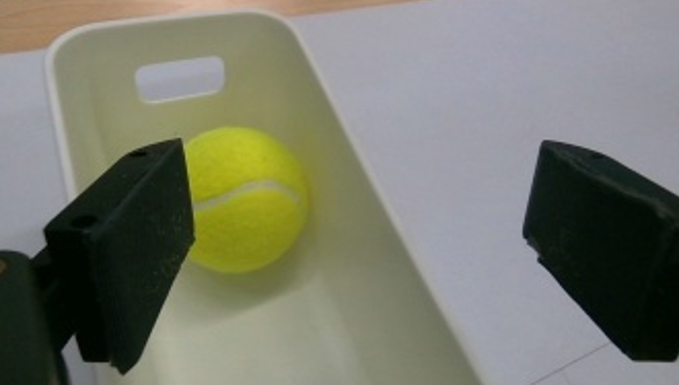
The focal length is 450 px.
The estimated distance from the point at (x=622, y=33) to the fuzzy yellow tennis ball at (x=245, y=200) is 41.8 cm.
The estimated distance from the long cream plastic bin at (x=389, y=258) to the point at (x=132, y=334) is 9.2 cm.
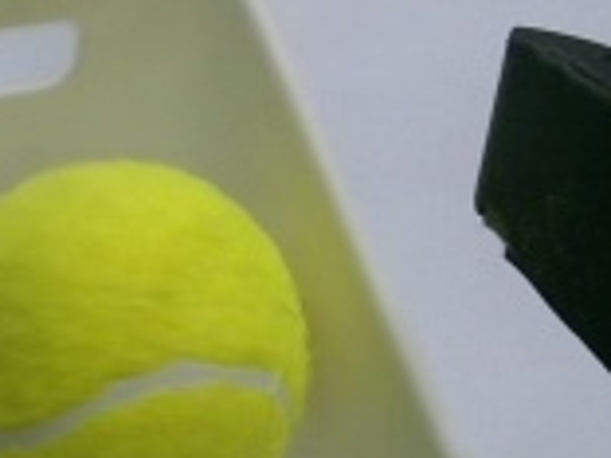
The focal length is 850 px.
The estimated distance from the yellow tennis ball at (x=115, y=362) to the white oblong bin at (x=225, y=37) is 7.0 cm.
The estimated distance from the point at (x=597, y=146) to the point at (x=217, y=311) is 6.6 cm.
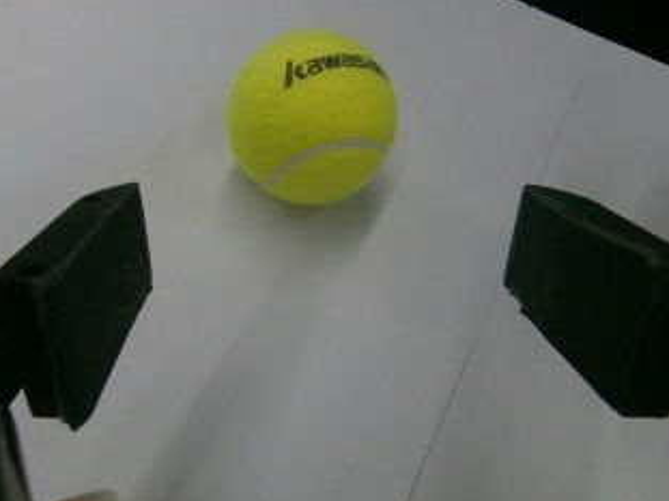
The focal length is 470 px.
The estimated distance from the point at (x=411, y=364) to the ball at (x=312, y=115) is 9.7 cm.
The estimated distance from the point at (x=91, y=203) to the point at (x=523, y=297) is 9.0 cm.
